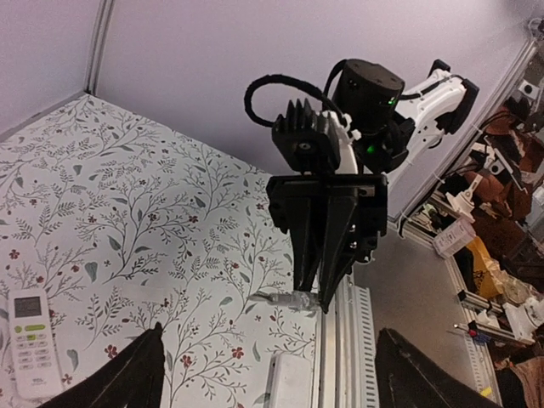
### In the direction the fingers point, how far is the white remote control ahead of the jaws (m)? Reply in plain English.
0.105m ahead.

### Which side of the fingers is the white remote control on, and how far over (m)? Reply in plain English.
I'd say 0.291m to the left.

